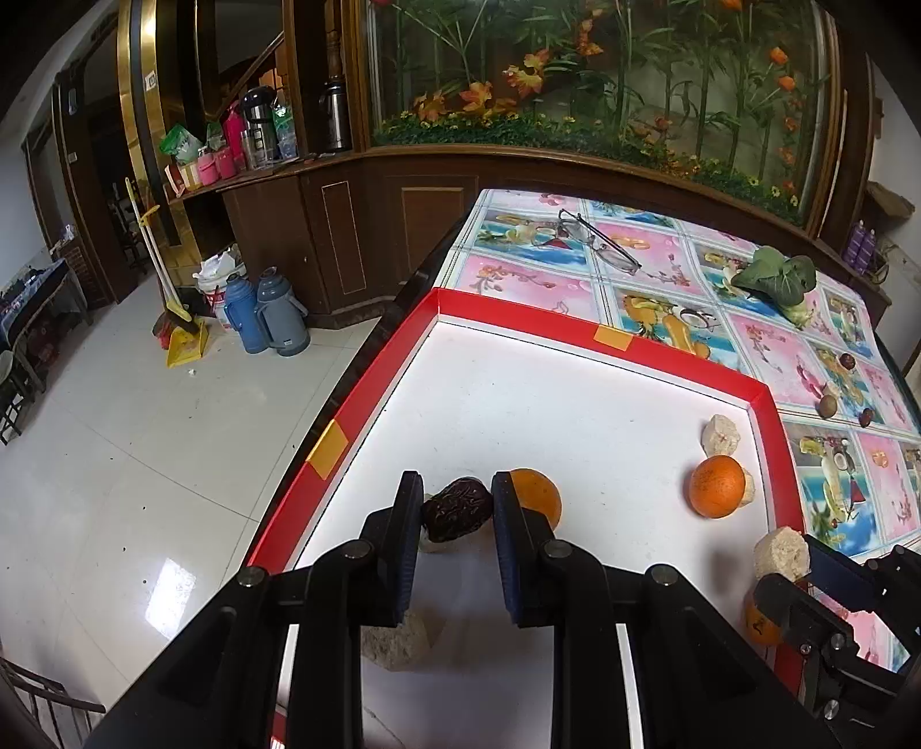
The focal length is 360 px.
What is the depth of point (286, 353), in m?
1.322
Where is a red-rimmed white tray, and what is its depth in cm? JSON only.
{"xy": [611, 337], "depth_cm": 20.9}
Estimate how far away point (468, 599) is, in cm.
12.5
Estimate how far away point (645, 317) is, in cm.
27.3
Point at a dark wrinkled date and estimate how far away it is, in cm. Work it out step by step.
Pixel: (459, 509)
Opposite edges: (427, 533), (486, 489)
Size in pixels = sqrt((486 - 427)^2 + (533 - 489)^2) = 74 px
True size: about 2.5 cm
Depth = focal length * true size / size in pixels = 360 * 2.5 / 74 = 12.2 cm
